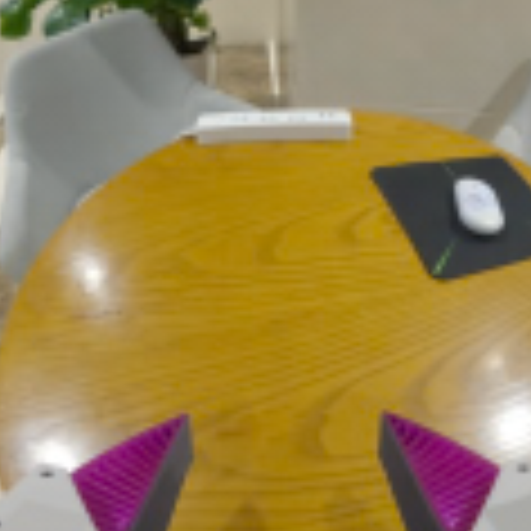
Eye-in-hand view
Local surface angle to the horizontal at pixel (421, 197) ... 2 deg
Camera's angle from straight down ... 40 deg
